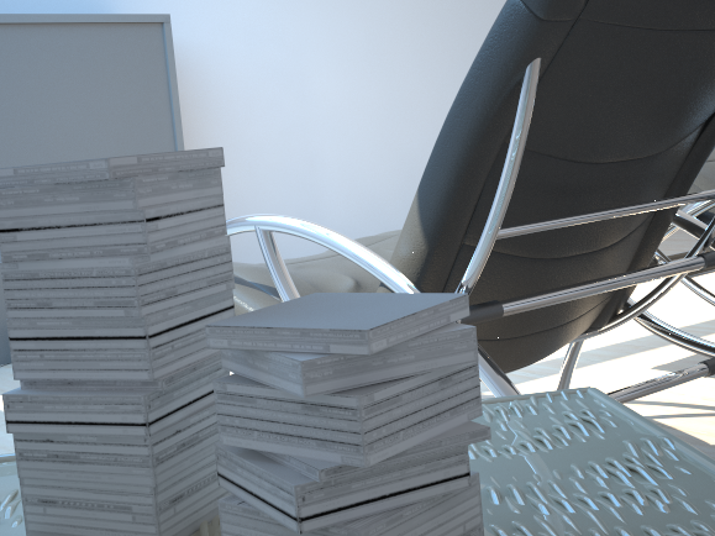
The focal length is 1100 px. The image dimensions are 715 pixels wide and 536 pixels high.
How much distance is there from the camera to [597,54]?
5.24 feet

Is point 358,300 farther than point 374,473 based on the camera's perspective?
Yes

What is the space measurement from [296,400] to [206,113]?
5091 millimetres

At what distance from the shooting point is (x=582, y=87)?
1639 millimetres

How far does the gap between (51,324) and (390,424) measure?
0.29m

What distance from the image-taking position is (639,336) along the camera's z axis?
3931 millimetres

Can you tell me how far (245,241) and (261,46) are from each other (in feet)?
3.45

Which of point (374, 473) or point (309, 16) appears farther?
point (309, 16)

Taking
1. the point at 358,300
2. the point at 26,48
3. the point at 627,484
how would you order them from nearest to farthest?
1. the point at 358,300
2. the point at 627,484
3. the point at 26,48

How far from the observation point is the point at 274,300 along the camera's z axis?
2.21 meters

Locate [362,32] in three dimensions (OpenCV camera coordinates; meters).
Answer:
(0.03, -1.35, 6.26)

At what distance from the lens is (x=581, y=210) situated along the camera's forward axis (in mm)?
1859

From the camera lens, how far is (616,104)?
1.70 m

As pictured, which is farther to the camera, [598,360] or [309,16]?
[309,16]

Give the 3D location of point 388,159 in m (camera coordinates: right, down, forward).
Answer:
(0.18, -0.63, 6.41)

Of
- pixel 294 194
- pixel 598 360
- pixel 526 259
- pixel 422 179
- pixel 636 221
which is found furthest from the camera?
pixel 294 194

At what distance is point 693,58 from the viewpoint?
1.72 metres

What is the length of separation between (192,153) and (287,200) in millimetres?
5158

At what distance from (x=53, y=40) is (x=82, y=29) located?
0.50ft

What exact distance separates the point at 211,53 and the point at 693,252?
395cm

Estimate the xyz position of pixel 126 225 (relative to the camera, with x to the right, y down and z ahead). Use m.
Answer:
(-0.17, -0.03, 0.78)

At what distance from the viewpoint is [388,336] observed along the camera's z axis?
674 millimetres

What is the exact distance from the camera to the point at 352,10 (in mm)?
6209
